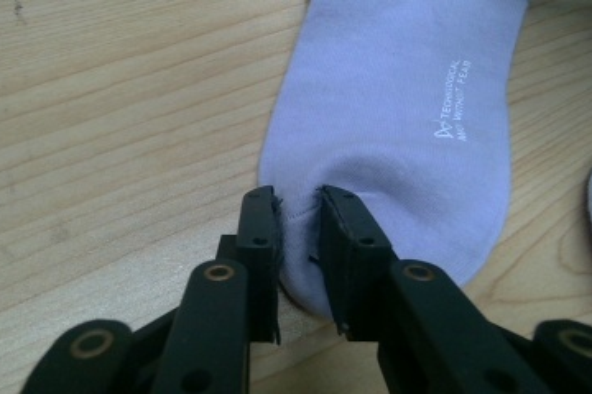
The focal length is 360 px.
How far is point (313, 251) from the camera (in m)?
0.09
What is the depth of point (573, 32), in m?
0.15
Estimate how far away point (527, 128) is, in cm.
13.2
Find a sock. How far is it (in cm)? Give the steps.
Location: (388, 127)
Edge pixels: (266, 144), (508, 165)
Span in pixels = sqrt((508 - 266)^2 + (165 - 144)^2) = 243 px
Real span ≈ 8.3 cm
Distance from the camera = focal length * real span / span in pixels = 360 * 8.3 / 243 = 12.3 cm
